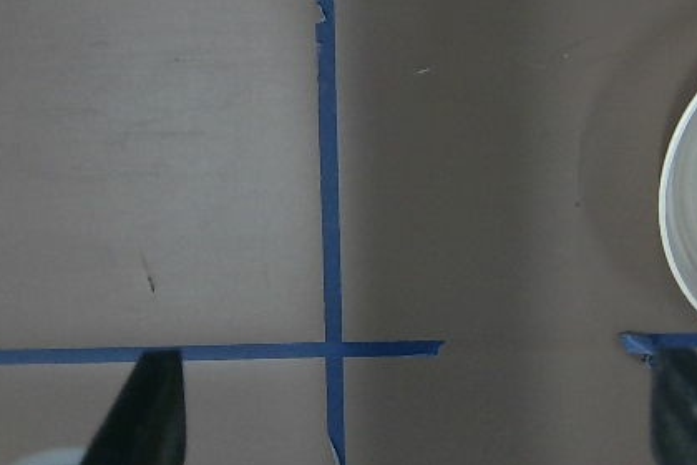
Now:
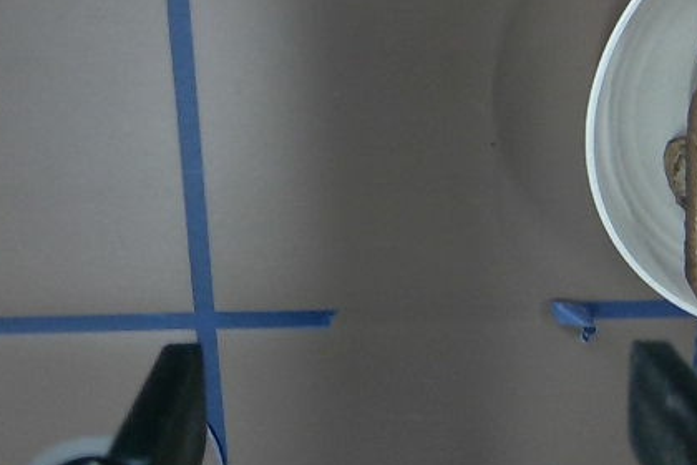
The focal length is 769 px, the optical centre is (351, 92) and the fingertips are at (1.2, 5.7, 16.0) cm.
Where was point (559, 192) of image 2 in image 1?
[630, 243]
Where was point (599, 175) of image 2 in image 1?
[669, 231]
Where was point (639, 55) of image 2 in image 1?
out of view
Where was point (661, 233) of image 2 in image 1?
out of view
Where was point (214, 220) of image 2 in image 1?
[346, 264]
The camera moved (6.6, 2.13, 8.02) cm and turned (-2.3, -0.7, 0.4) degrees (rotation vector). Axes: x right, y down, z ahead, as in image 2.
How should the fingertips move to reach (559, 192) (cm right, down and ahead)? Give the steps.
Same point in image 1: (630, 243)
Lens distortion: small
Corrected for the turn = (630, 243) rotated by (2.3, 0.7, -0.4) degrees = (640, 210)
Disparity in x = 640 - 559 = 81 px
Pixels from centre = 640 - 351 = 289 px
Depth = (focal length × move right - pixels from centre × move ahead) / disparity = (769 × 6.6 - 289 × 8.02) / 81 = (5075.4 - 2317.78) / 81 = 2757.62 / 81 = 34.0 cm
Right of the camera = (x - centre x) × depth / focal length = (559 - 351) × 34.0 / 769 = 9.2 cm
Down from the camera = (y - centre y) × depth / focal length = (192 - 92) × 34.0 / 769 = 4.4 cm
Offset = (right, down, depth) - fingertips = (9.2, 4.4, 34.0) - (1.2, 5.7, 16.0) = (8.0, -1.3, 18.0) cm
Between the fingers? no
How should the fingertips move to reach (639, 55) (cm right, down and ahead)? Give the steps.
Same point in image 1: out of view, so can't triangulate
Depth ≈ 32.5 cm
Right of the camera = (x - centre x) × depth / focal length = (639 - 351) × 32.5 / 769 = 12.2 cm
Down from the camera = (y - centre y) × depth / focal length = (55 - 92) × 32.5 / 769 = -1.6 cm
Offset = (right, down, depth) - fingertips = (12.2, -1.6, 32.5) - (1.2, 5.7, 16.0) = (11.0, -7.3, 16.5) cm
Between the fingers? no
